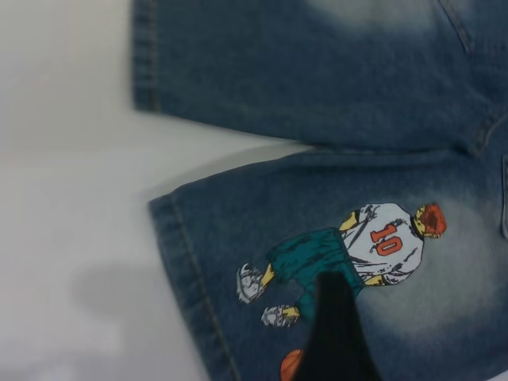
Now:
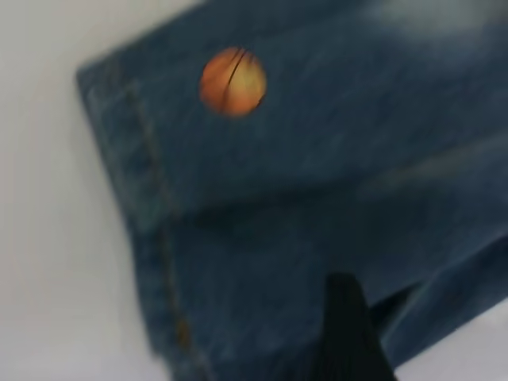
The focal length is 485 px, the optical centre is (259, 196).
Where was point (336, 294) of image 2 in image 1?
on the gripper
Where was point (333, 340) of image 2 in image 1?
on the gripper
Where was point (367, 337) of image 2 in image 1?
on the gripper
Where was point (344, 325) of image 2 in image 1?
on the gripper
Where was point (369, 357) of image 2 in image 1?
on the gripper
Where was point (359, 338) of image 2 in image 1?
on the gripper
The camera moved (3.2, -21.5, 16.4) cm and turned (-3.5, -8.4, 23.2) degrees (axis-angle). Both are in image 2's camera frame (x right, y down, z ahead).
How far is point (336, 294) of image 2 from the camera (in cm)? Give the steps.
Same point in image 1: it moves with the camera, so can't triangulate
Estimated depth ≈ 11.3 cm
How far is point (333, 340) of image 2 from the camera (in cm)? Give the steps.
Same point in image 1: it moves with the camera, so can't triangulate
Estimated depth ≈ 9.4 cm
